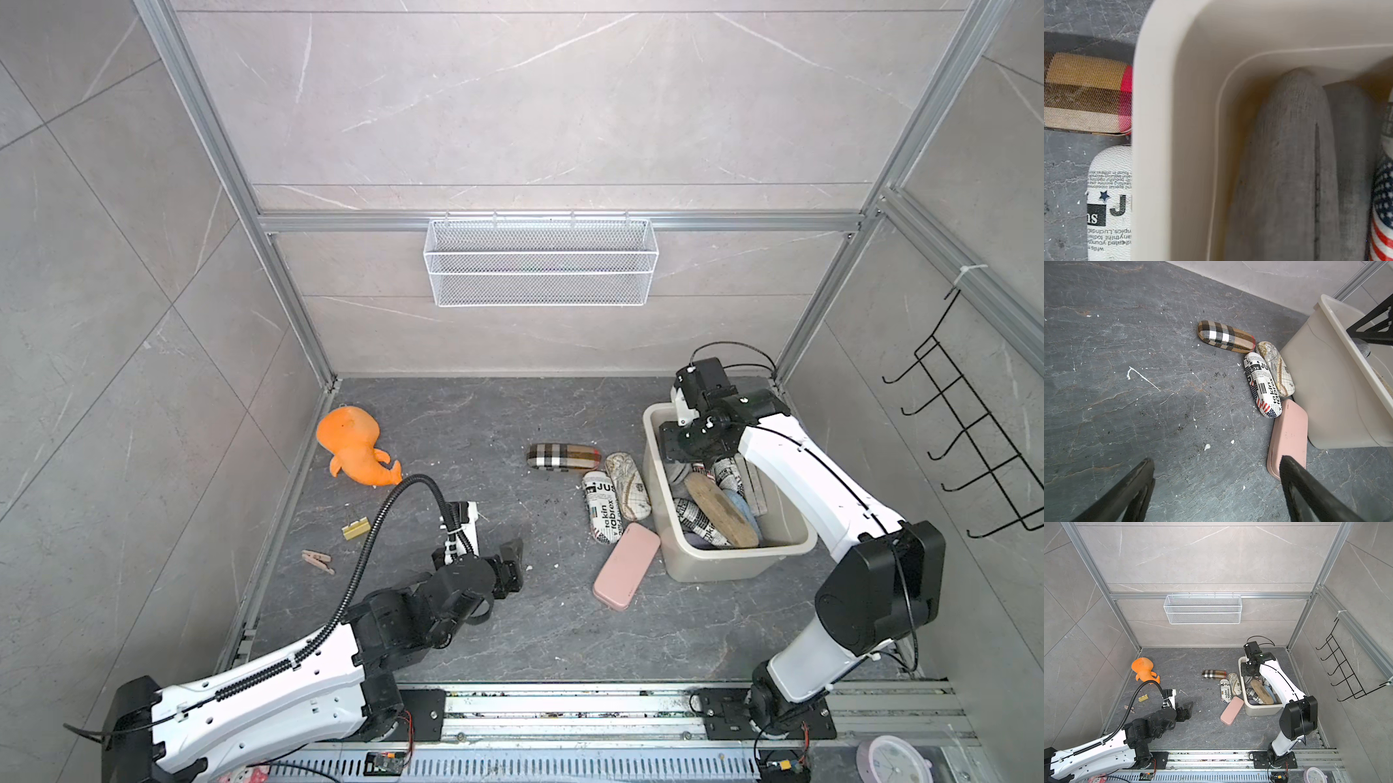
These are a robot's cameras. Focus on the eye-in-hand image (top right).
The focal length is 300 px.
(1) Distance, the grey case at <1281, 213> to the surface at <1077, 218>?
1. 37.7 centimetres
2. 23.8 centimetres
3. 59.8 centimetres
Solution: 2
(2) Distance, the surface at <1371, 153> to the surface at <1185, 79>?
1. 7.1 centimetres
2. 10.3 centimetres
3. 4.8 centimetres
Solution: 2
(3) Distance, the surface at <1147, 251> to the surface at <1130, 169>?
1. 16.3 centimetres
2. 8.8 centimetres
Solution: 1
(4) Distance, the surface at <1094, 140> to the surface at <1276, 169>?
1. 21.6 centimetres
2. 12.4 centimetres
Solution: 1
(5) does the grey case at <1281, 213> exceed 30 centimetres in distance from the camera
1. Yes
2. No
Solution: 2
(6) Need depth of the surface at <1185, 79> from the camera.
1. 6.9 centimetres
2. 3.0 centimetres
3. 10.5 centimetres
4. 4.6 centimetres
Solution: 3
